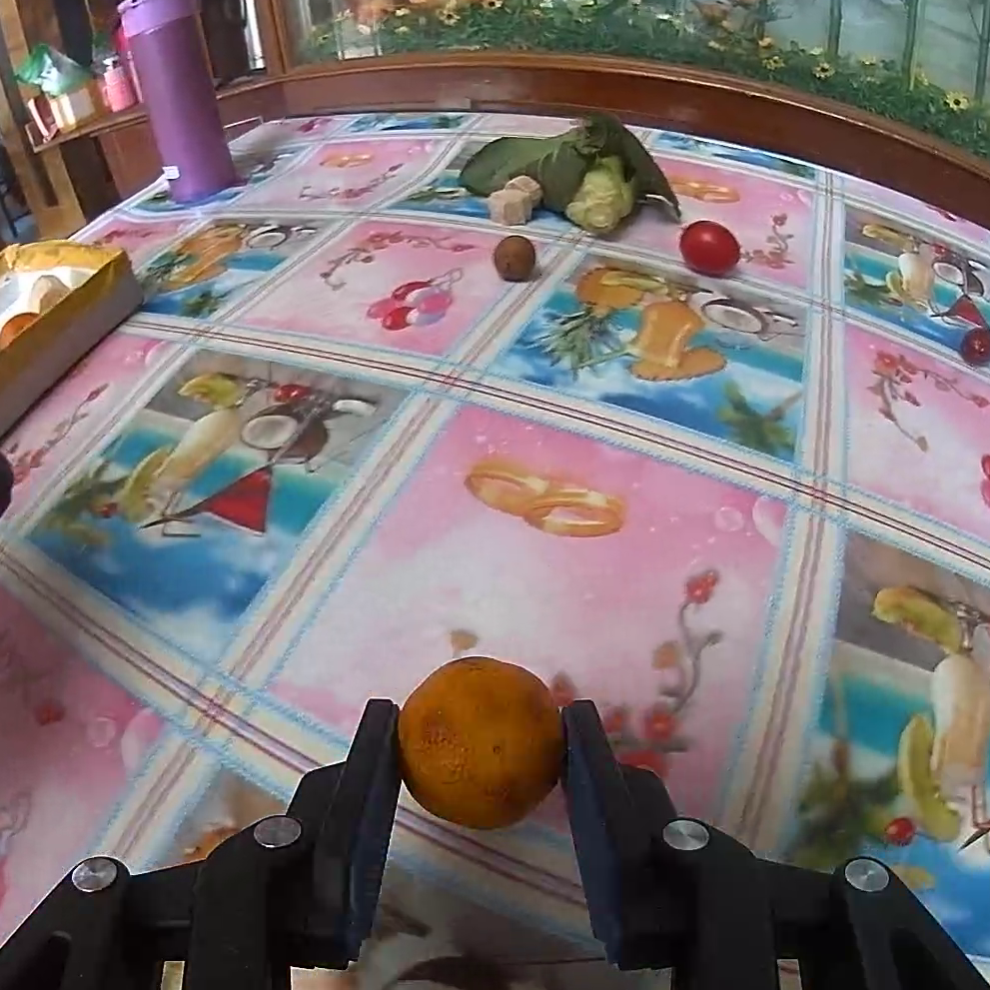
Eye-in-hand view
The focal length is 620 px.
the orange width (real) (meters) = 0.03
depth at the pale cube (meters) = 0.32
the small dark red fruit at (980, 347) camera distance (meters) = 0.23
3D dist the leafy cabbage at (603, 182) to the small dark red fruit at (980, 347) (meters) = 0.23
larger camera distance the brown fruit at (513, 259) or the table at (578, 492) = brown fruit
